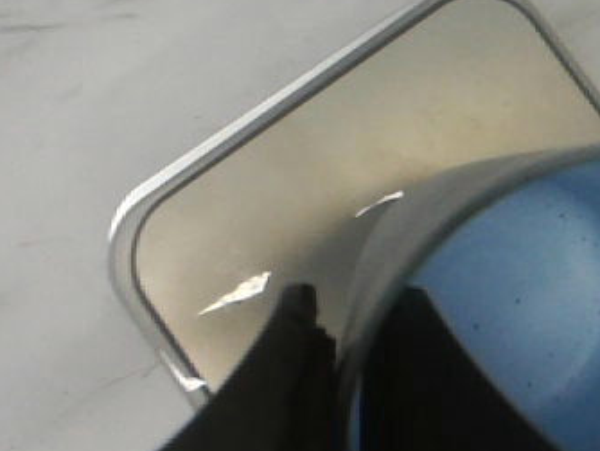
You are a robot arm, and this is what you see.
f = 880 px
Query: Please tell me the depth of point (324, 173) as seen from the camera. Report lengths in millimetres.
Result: About 240 millimeters.
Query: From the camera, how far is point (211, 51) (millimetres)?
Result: About 281 millimeters.
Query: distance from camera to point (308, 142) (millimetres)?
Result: About 240 millimeters.
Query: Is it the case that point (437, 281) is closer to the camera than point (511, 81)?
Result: Yes.
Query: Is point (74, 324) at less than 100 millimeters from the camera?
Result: No.
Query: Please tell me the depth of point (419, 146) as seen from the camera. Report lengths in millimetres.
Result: About 240 millimeters.
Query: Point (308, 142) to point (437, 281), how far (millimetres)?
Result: About 68 millimeters.
